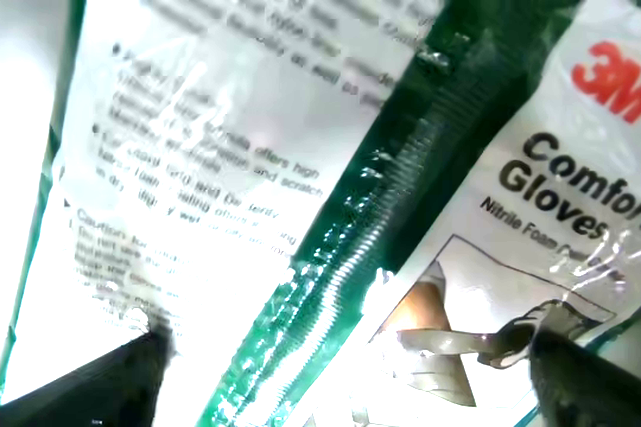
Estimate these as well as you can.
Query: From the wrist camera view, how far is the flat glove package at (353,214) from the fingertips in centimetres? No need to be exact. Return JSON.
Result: {"result_cm": 4}
